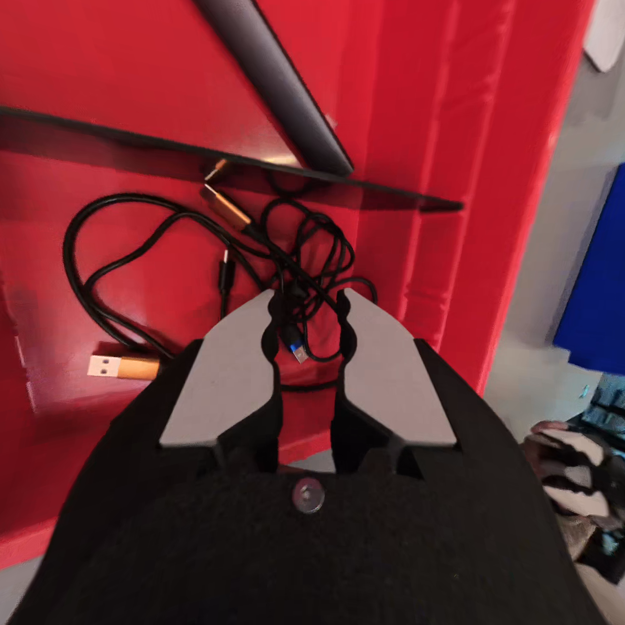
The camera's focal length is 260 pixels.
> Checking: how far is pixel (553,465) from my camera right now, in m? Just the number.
0.365
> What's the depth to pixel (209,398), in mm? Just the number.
72
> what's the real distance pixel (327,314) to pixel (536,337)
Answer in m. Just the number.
0.376
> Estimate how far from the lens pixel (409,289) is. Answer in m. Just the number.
0.156
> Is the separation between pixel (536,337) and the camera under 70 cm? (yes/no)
Yes
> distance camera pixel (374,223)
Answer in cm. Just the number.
17.2
